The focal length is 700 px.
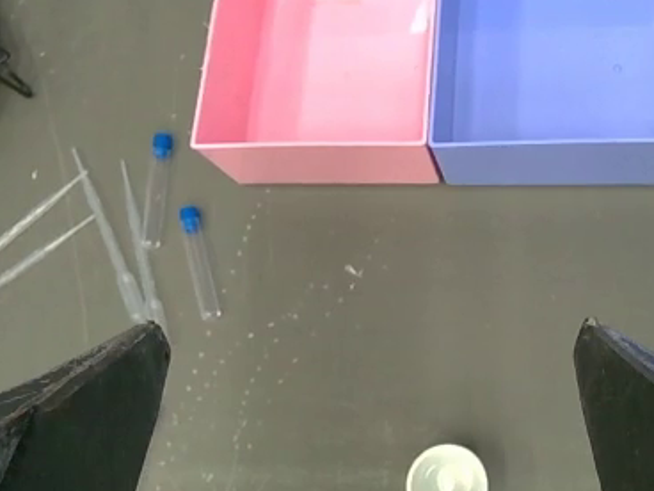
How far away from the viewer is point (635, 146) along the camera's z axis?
37.3 centimetres

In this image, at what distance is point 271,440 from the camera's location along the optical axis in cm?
45.7

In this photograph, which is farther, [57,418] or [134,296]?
[134,296]

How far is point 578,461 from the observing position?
0.40m

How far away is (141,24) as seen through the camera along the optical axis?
57.5 centimetres

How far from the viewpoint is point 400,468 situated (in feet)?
1.41

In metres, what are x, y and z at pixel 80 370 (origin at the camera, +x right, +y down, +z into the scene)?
(-0.039, 0.020, 0.115)

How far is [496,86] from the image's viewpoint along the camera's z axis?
47.1 centimetres

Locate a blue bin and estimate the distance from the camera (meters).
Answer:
(638, 146), 0.373 meters

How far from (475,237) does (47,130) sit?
0.35 m

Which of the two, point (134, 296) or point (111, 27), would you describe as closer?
point (134, 296)

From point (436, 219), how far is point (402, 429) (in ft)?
0.45

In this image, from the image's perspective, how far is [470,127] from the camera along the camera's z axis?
46.9 cm

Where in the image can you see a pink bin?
(315, 139)

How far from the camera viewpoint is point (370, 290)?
18.22 inches

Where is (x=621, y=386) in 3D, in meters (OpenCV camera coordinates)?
(0.051, 0.025, 0.117)

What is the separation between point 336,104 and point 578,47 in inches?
6.79

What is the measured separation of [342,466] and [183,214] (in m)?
0.21

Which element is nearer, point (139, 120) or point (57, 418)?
point (57, 418)
